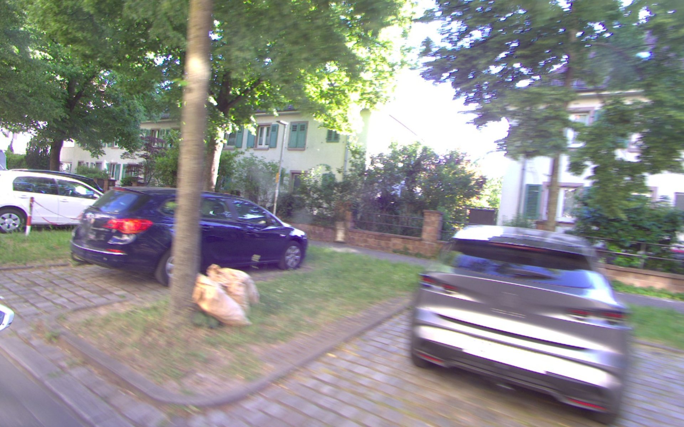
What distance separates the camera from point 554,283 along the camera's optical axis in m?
2.64

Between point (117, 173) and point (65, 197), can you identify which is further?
point (117, 173)

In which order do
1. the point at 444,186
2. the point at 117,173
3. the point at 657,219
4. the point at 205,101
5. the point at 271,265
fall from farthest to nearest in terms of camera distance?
the point at 117,173
the point at 444,186
the point at 657,219
the point at 271,265
the point at 205,101

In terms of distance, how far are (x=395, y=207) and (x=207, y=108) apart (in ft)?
44.9

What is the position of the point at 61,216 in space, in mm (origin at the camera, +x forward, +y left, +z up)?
(8140, 6531, 139)

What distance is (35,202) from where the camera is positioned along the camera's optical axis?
8.83 meters

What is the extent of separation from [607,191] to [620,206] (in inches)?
19.1

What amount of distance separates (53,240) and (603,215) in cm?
1341

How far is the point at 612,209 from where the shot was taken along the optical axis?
7.93m

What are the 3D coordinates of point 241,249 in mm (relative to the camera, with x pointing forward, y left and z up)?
(6439, 1863, -468)

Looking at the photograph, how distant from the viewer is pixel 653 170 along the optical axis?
23.7 ft

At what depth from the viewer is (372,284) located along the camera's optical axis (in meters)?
6.81

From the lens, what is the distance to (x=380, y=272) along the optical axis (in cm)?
793

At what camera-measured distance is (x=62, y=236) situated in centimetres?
818

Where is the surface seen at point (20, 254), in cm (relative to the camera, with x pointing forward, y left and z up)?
(615, 565, -53)

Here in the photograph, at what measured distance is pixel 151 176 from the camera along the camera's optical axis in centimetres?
2285

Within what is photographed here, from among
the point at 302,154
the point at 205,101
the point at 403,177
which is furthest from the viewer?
the point at 302,154

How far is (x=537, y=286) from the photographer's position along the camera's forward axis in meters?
2.63

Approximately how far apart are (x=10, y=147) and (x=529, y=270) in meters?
47.9

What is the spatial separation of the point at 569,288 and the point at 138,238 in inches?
201

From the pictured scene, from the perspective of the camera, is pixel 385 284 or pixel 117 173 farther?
pixel 117 173

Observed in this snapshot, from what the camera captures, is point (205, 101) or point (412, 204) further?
point (412, 204)

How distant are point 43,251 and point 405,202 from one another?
1311 cm
